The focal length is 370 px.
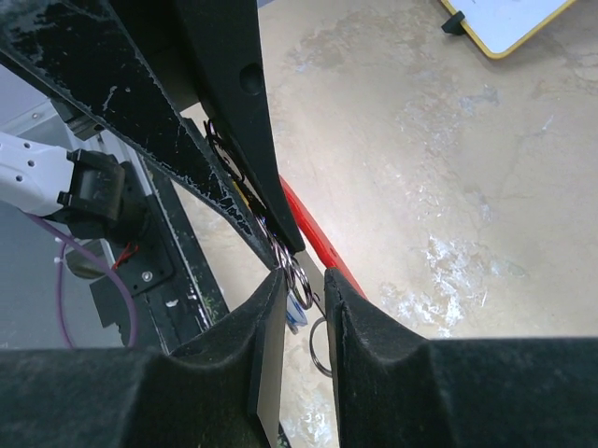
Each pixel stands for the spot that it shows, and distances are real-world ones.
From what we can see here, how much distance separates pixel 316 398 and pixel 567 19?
0.636m

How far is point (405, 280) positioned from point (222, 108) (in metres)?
0.388

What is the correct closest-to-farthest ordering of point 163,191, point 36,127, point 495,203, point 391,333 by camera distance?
point 391,333, point 495,203, point 163,191, point 36,127

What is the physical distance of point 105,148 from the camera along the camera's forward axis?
57.1cm

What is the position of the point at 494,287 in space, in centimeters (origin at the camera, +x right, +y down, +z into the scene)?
(22.6, 6.9, 43.4)

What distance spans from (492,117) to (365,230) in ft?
0.786

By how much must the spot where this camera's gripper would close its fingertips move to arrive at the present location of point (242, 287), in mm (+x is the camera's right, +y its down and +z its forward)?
(-80, 61, 327)

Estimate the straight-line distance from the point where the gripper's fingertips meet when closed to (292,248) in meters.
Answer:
0.010

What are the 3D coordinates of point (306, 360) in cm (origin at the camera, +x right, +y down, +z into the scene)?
(0.2, 15.8, 43.9)

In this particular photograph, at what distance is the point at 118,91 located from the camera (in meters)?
0.085

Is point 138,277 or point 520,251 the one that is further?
point 138,277

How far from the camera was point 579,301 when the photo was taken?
0.417m

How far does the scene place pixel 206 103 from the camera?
0.117 meters

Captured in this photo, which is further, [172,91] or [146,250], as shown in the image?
[146,250]

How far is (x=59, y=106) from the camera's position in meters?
0.137

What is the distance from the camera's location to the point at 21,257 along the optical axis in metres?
0.528

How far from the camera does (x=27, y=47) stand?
67 mm

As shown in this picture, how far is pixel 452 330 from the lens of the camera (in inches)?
16.77

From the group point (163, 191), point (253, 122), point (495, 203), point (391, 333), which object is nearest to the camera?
point (391, 333)

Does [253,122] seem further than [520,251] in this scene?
No

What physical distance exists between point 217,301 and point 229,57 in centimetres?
41.6

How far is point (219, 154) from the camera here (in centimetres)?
14.3

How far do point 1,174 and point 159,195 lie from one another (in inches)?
8.77

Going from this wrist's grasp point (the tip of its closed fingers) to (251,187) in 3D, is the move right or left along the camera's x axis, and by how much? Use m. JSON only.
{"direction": "left", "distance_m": 0.019}

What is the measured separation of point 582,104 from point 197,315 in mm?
586

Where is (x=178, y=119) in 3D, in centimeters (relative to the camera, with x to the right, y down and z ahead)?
(-3.4, -3.0, 10.0)

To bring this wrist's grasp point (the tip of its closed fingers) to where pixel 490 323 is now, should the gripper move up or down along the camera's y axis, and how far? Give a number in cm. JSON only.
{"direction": "down", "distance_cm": 9.4}
